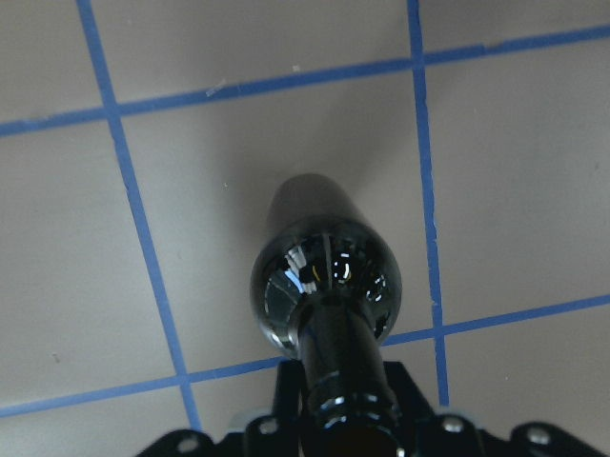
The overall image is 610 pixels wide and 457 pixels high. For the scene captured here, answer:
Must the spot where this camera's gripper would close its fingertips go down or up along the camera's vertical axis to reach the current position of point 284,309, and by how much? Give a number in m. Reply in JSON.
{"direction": "up", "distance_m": 0.023}

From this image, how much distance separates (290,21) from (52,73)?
0.181 metres

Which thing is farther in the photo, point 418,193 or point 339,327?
point 418,193

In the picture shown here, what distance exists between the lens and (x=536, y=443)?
102 millimetres

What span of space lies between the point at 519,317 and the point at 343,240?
297mm

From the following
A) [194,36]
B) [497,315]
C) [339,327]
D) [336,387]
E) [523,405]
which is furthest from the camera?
[523,405]

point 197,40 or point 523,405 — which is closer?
point 197,40

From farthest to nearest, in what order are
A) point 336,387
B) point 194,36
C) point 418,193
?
point 418,193, point 194,36, point 336,387

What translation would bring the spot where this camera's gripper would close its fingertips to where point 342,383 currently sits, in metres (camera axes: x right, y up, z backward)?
(-0.002, 0.014, 0.034)

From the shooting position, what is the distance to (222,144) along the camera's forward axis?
1.153 feet

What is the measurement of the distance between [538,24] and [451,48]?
7.2cm

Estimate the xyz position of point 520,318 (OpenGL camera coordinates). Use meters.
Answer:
(0.201, -0.086, -0.418)

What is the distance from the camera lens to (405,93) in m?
0.354

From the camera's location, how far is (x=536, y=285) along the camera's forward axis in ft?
1.344

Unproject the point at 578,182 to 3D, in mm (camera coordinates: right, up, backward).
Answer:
(236, 40, -386)

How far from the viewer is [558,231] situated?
0.397 metres

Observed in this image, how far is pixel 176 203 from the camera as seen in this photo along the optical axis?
0.361 m

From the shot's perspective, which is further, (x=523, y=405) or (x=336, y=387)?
(x=523, y=405)

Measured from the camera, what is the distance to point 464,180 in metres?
0.377

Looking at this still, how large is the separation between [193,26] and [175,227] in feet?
0.513

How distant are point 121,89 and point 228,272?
0.168 m

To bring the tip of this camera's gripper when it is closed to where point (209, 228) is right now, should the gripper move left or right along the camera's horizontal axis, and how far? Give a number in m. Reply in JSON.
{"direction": "left", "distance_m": 0.096}

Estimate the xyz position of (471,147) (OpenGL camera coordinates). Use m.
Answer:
(0.136, 0.068, -0.370)

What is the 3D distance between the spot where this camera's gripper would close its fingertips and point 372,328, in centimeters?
2.7

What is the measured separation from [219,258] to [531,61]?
0.303 meters

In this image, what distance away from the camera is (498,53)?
13.84 inches

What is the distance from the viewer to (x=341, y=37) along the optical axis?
338mm
